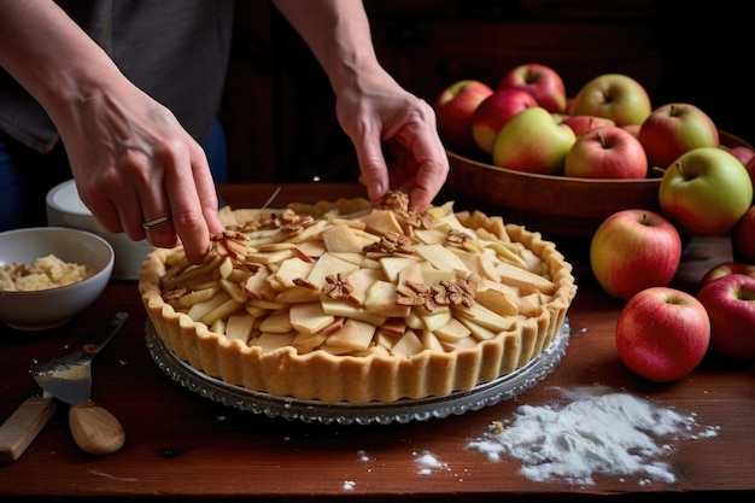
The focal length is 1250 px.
What's the distance from my viewpoint to the wooden bowl located at column 550, row 197 in centimeters? A rough figure will do. Use a full sentence. From the lens, the wooden bowl located at column 550, row 197 is about 114cm away.
Next: the red apple located at column 662, row 334 or the white ceramic bowl located at column 86, row 221, which is closer to the camera? Use a full sentence. Comparing the red apple located at column 662, row 334 with the white ceramic bowl located at column 86, row 221, the nearer to the camera is the red apple.
Tell me the distance from the viewpoint to the apple tart located at column 360, row 302. (in centimeters) A rough figure will do. Use a full sentence. Along the camera's viewing axis, the apple tart located at column 360, row 302 is 91cm out.
The spot at pixel column 636, row 197 nearer to the lens than the spot at pixel column 669, row 416? Answer yes or no. No
How far is the glass pie plate located at column 367, row 409 from me, looking through this camera in centimeters? A rough figure will do. Use a full sentence. In this image, the depth of the glass pie plate located at column 367, row 409 is roughly 88cm.
Depth to the spot at pixel column 742, row 300, please. (in centimeters) A rough figure will do. Use a full sentence. The camera sees the spot at pixel column 742, row 300 at a depth of 99cm.
Between the spot at pixel column 636, row 197 and the apple tart located at column 360, row 302, how far is it in centimeters? A rough figure will do. Use a full sentence. The 3D distance between the apple tart located at column 360, row 302 and the spot at pixel column 636, row 197 comes to 34cm.
